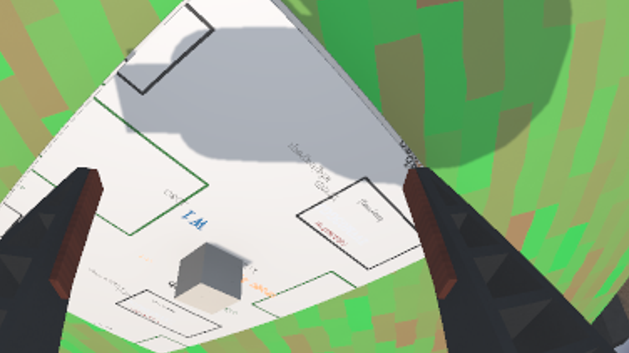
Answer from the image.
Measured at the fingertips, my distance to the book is 1.8 in.
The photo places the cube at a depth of 6.3 in.
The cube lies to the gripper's left.
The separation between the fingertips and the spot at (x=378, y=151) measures 2.3 in.
